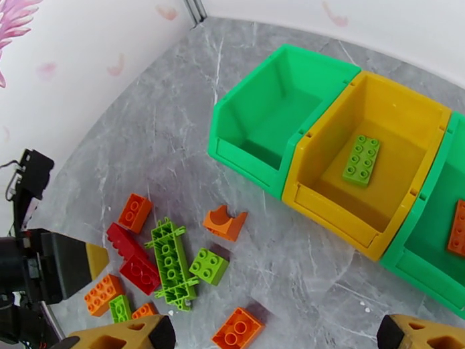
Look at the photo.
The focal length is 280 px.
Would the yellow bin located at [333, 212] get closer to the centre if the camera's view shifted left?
no

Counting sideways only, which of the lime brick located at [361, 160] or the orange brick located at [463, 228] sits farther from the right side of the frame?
the lime brick

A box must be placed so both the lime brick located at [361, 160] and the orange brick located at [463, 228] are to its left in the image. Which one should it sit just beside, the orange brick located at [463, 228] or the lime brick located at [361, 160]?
the orange brick

